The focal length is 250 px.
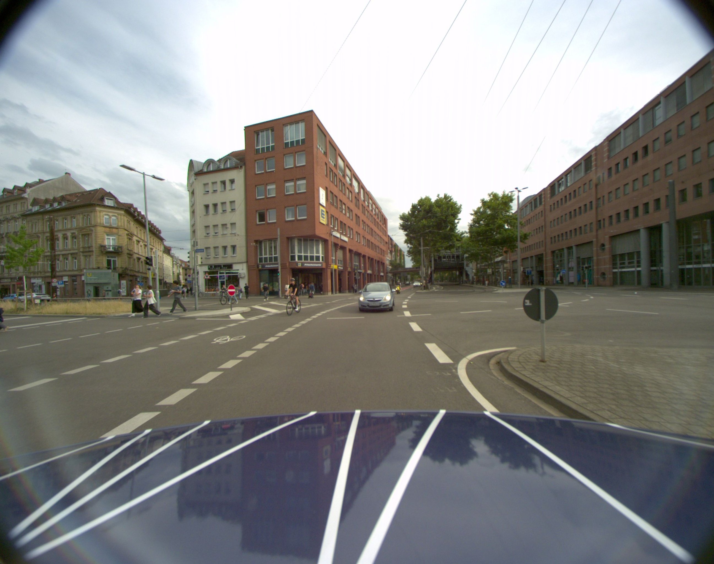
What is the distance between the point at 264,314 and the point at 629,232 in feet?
139

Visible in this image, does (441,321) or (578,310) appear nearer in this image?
(441,321)

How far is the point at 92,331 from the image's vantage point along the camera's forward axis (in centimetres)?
1031

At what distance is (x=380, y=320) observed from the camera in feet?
36.4

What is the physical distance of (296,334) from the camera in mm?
8245

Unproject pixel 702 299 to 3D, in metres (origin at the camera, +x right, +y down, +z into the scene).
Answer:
(19.82, 0.83, 14.43)

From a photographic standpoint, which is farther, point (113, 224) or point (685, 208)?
point (113, 224)

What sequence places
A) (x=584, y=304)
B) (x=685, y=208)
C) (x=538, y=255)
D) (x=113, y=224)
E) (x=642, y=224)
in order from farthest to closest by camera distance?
(x=538, y=255) > (x=113, y=224) > (x=642, y=224) > (x=685, y=208) > (x=584, y=304)

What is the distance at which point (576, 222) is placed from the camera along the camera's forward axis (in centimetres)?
4099

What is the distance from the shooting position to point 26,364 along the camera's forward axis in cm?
600

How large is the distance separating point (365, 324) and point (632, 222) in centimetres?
3862

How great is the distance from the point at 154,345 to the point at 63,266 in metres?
58.0

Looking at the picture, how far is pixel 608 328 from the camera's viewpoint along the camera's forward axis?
26.1 feet

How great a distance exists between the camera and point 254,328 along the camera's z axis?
9.60m

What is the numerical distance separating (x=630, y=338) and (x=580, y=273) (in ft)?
149

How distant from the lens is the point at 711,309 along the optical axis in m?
10.5

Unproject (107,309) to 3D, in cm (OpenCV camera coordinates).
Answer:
(-1511, 150, 1507)

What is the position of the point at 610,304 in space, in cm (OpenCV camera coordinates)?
(1315, 105, 1309)

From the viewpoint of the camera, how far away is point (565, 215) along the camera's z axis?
145 ft

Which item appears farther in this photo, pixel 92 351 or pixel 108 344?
pixel 108 344

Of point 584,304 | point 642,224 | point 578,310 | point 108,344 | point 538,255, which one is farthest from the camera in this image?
point 538,255

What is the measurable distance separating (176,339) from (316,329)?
4489 mm

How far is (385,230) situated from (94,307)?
69.4m
